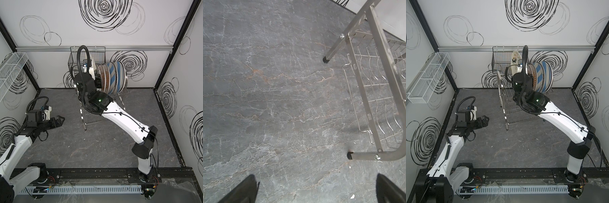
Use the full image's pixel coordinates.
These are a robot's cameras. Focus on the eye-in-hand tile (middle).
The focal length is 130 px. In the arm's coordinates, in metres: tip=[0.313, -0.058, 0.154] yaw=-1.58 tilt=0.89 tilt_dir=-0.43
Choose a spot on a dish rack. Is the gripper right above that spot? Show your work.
Dish rack: pixel (392, 74)
Spot straight below the gripper: (277, 164)
Gap right in the picture ~ 0.121 m
Gap up in the picture ~ 0.116 m
Picture right, in the arm's axes = (cos(yaw), sin(yaw)) = (cos(-1.58), sin(-1.58)) = (-0.009, -1.000)
Picture up, in the arm's axes = (-sin(yaw), cos(yaw)) = (1.000, -0.009)
Move = gap right * picture right + gap up * picture up = 0.121 * (-0.009, -1.000) + 0.116 * (1.000, -0.009) = (0.115, -0.122) m
New position = tip + move = (0.313, -0.058) + (0.115, -0.122) = (0.428, -0.180) m
Length of the move = sqrt(0.115**2 + (-0.122)**2) = 0.168 m
Lined up (within 0.02 m)? 0.168 >= 0.02, so no
